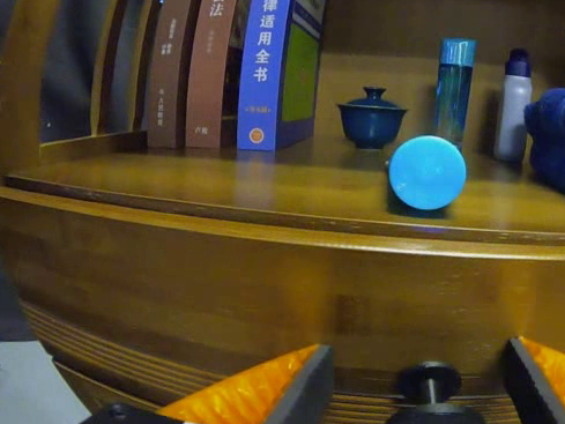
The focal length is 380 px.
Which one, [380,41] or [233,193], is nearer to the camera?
[233,193]

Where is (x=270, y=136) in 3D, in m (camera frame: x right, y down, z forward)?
(-0.013, -0.076, 0.334)

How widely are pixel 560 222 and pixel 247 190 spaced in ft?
0.456

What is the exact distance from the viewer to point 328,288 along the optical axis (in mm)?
128

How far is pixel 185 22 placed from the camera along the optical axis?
30.8 centimetres

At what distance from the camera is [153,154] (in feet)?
0.985

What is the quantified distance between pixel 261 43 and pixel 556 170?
269 mm

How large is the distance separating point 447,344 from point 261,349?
7.3cm

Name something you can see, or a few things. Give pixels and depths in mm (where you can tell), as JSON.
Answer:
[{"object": "white bottle", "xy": [513, 104], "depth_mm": 304}, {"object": "wooden countertop", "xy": [222, 183]}, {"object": "small blue lidded cup", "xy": [371, 118], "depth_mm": 355}, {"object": "black round knob", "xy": [431, 411]}, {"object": "blue bottle", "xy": [454, 87], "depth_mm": 331}]

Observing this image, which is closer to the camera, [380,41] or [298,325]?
[298,325]

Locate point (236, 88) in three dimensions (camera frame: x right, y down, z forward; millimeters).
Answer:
(-51, -132, 347)

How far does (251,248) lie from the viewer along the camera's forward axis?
133 mm

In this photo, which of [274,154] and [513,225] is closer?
[513,225]

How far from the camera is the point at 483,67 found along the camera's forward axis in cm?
39.4

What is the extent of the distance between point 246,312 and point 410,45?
433 mm

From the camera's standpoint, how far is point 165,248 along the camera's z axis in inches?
5.68

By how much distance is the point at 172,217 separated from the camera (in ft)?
0.493

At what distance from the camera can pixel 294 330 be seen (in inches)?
5.43
